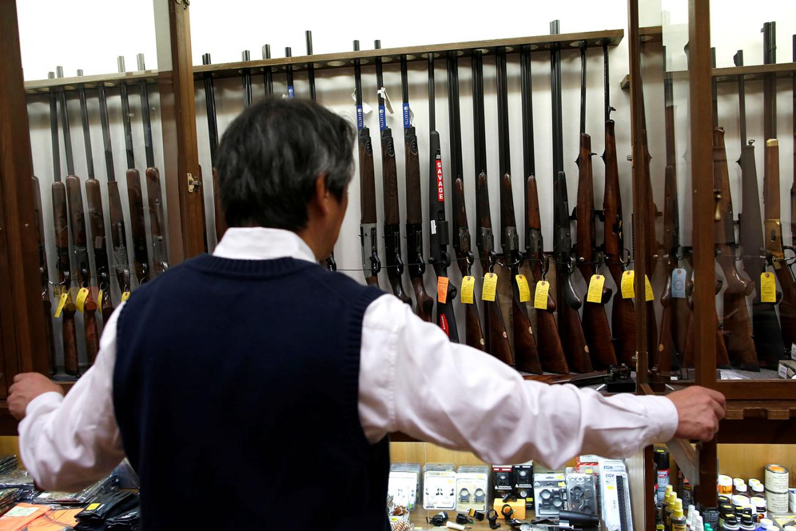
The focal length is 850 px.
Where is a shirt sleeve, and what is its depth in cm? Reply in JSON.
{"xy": [488, 400], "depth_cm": 132.4}
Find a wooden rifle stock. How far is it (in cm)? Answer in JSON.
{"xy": [617, 251], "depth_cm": 276.1}
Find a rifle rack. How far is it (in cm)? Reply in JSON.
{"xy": [340, 58], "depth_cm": 288.4}
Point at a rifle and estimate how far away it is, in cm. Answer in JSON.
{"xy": [564, 233], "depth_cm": 279.8}
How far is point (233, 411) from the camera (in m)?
1.316
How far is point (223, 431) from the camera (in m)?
1.322
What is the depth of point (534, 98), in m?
2.922
